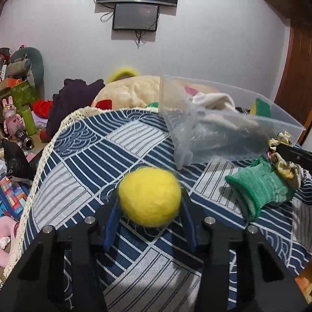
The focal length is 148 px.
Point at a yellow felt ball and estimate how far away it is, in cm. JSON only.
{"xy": [149, 197], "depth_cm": 9.1}
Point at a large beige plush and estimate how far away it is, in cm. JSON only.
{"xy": [130, 91], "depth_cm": 60.1}
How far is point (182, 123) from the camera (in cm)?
14.8
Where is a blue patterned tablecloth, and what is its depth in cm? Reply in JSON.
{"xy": [93, 153], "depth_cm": 18.7}
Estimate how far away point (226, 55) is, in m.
1.21
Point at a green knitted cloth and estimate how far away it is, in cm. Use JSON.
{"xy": [260, 190], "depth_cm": 12.2}
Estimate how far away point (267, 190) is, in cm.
12.1
